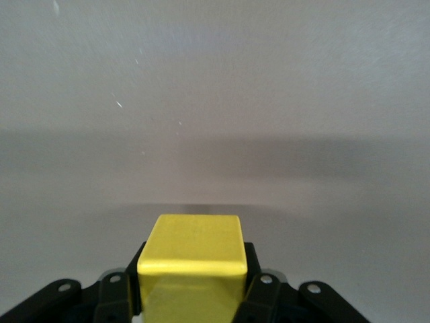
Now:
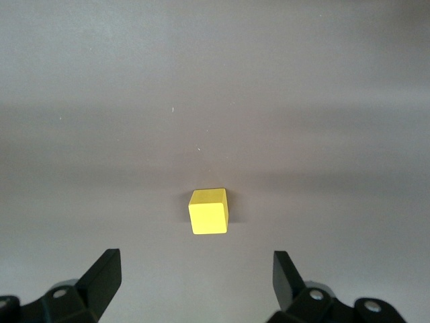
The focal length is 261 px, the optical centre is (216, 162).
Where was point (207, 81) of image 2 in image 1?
out of view
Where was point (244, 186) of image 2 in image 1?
[215, 185]
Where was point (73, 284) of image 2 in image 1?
on the gripper
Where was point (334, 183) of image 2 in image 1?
[389, 178]
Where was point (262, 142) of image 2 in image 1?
[252, 89]
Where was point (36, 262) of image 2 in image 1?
out of view
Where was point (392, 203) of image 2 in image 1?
out of view
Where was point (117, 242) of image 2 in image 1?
out of view
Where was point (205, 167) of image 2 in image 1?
[132, 144]
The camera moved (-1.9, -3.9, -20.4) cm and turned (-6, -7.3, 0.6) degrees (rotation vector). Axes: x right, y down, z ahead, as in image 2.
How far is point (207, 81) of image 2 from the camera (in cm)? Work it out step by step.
In image 1: out of view, so can't triangulate
Depth by eye: about 34.8 cm
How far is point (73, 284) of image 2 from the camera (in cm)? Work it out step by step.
In image 1: it moves with the camera, so can't triangulate
Depth by eye: about 11.3 cm
